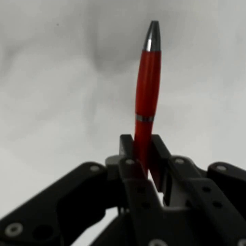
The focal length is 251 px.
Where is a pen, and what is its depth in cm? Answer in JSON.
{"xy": [148, 81], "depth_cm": 14.0}
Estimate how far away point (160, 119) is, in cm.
29.3
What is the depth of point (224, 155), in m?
0.31
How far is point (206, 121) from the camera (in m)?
0.29
